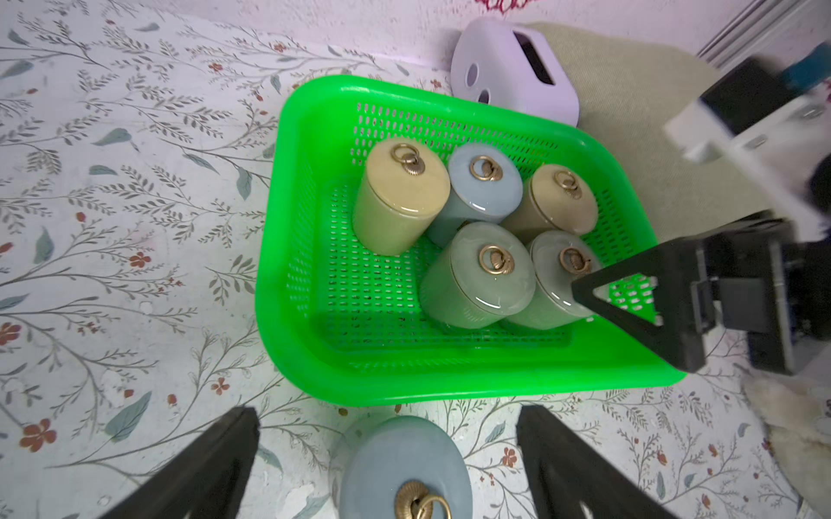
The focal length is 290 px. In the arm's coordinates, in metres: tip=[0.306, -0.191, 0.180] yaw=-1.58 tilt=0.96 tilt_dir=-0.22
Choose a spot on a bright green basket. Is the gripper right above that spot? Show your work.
Bright green basket: pixel (353, 343)
Spot straight below the gripper: (338, 414)
Offset right in the image ≈ 0.007 m
Offset up in the image ≈ 0.055 m
Image right, in the arm's axes = (cos(yaw), sin(yaw)) = (cos(-1.58), sin(-1.58)) = (-0.009, -1.000)
Image up, in the arm's axes = (-sin(yaw), cos(yaw)) = (1.000, -0.009)
Move = offset right × image right + offset up × image up = 0.007 × (-0.009, -1.000) + 0.055 × (1.000, -0.009) = (0.055, -0.007) m
Goal = tip + move = (0.306, -0.191) + (0.055, -0.007) = (0.361, -0.198) m
Length of the move = √(0.055² + (-0.007)²) = 0.055 m
Lined up (within 0.02 m)? 0.055 ≥ 0.02, so no
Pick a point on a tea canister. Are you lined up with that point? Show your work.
Tea canister: pixel (405, 182)
Spot straight below the gripper: (338, 414)
Offset right in the image ≈ 0.032 m
Offset up in the image ≈ 0.162 m
Image right, in the arm's axes = (cos(yaw), sin(yaw)) = (cos(-1.58), sin(-1.58)) = (-0.009, -1.000)
Image up, in the arm's axes = (-sin(yaw), cos(yaw)) = (1.000, -0.009)
Move = offset right × image right + offset up × image up = 0.032 × (-0.009, -1.000) + 0.162 × (1.000, -0.009) = (0.162, -0.033) m
Goal = tip + move = (0.306, -0.191) + (0.162, -0.033) = (0.468, -0.224) m
Length of the move = √(0.162² + (-0.033)²) = 0.165 m
Lined up (within 0.02 m)? 0.165 ≥ 0.02, so no
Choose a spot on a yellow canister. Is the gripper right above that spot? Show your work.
Yellow canister: pixel (558, 204)
Spot straight below the gripper: (338, 414)
Offset right in the image ≈ 0.186 m
Offset up in the image ≈ 0.170 m
Image right, in the arm's axes = (cos(yaw), sin(yaw)) = (cos(-1.58), sin(-1.58)) = (-0.009, -1.000)
Image up, in the arm's axes = (-sin(yaw), cos(yaw)) = (1.000, -0.009)
Move = offset right × image right + offset up × image up = 0.186 × (-0.009, -1.000) + 0.170 × (1.000, -0.009) = (0.168, -0.188) m
Goal = tip + move = (0.306, -0.191) + (0.168, -0.188) = (0.474, -0.379) m
Length of the move = √(0.168² + (-0.188)²) = 0.252 m
Lined up (within 0.02 m)? 0.252 ≥ 0.02, so no
